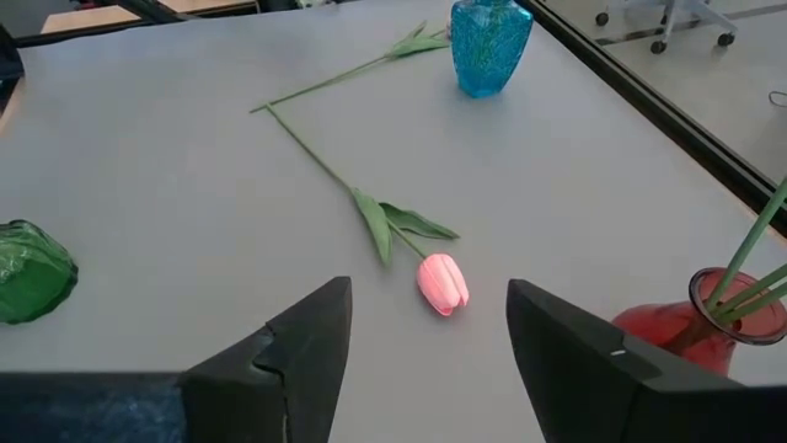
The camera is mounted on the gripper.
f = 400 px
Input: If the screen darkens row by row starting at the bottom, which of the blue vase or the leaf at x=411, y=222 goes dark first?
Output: the leaf
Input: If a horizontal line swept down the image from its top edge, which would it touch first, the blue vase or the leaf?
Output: the blue vase
